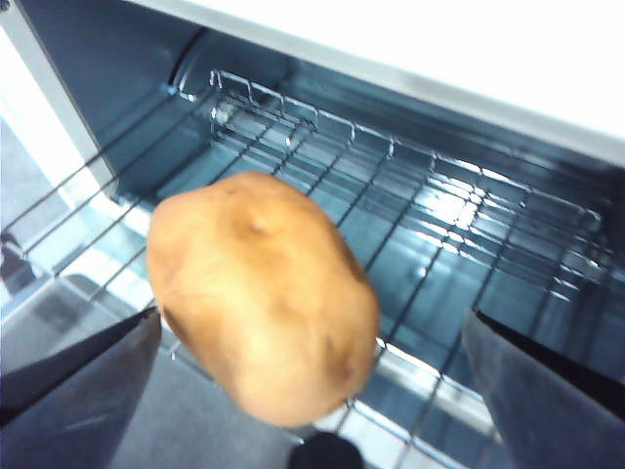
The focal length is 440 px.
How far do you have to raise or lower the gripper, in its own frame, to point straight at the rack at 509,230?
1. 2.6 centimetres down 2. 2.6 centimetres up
1

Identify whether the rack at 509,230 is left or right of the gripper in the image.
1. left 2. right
2

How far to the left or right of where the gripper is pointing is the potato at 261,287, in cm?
1.5 centimetres left

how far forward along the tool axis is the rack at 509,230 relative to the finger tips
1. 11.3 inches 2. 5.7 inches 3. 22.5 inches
2

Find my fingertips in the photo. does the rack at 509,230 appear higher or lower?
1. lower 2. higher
2

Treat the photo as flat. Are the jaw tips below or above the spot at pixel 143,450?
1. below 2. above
2

